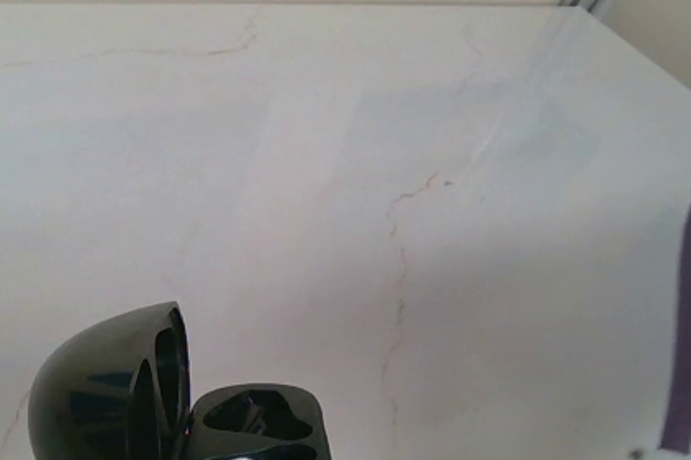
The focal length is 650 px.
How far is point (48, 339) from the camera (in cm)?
26.8
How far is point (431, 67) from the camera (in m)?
0.523
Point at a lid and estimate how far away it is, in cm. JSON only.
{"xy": [110, 393], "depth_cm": 7.7}
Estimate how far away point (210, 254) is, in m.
0.323
